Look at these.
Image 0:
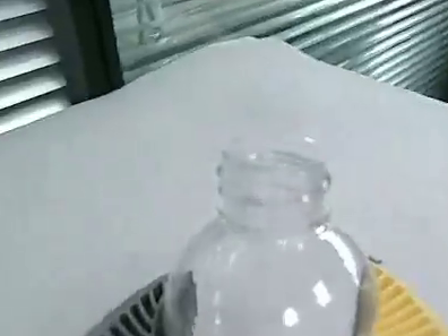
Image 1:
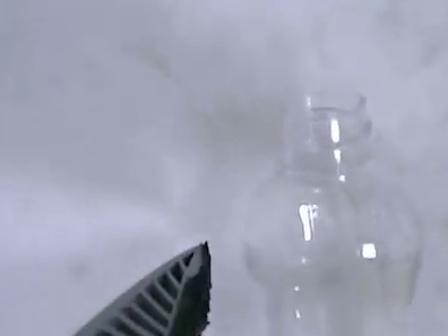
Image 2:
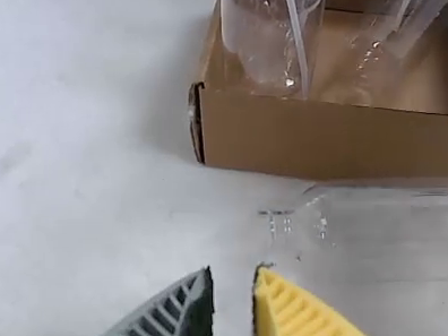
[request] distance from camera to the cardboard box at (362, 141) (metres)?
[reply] About 0.215 m
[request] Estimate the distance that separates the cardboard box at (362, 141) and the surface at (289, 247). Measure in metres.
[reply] About 0.054 m
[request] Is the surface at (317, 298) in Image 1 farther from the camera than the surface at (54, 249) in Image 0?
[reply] No
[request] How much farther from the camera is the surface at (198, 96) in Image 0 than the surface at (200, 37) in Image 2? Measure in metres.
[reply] 0.138 m
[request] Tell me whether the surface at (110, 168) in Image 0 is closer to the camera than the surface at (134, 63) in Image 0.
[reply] Yes
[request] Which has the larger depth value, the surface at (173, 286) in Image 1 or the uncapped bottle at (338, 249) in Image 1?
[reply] The uncapped bottle at (338, 249) in Image 1
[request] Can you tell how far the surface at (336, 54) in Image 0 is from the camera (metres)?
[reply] About 0.703 m
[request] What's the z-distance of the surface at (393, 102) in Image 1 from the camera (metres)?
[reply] About 0.127 m
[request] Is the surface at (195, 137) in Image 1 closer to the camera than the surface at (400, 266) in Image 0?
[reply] Yes
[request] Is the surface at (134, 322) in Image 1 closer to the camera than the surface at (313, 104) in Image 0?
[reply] Yes
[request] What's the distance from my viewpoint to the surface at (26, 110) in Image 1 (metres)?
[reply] About 0.131 m
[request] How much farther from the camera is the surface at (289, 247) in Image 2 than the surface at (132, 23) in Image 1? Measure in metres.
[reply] 0.091 m
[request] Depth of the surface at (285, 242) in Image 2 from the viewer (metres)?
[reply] About 0.216 m
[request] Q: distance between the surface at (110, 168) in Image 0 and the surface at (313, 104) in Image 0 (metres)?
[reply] About 0.180 m
